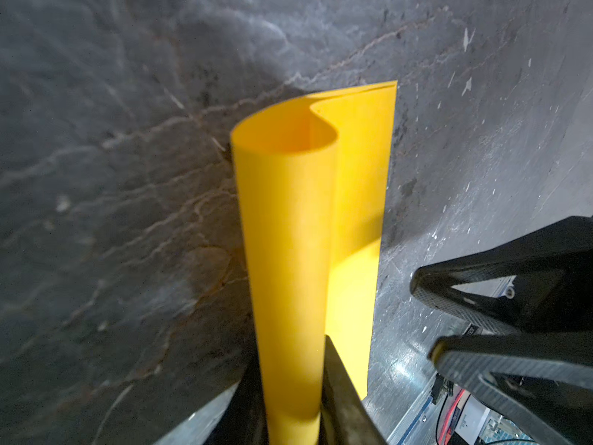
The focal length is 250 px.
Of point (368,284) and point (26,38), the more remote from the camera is point (368,284).
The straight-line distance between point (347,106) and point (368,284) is 8.6 centimeters.
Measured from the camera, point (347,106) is 8.0 centimeters away.
